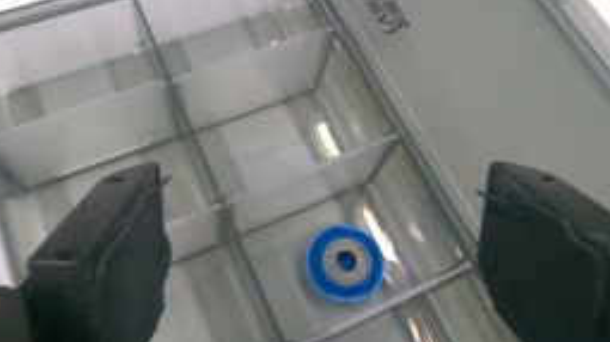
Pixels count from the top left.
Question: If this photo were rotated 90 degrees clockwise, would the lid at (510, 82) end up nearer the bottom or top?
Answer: bottom

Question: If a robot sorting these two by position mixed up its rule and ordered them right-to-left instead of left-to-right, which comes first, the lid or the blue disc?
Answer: the lid

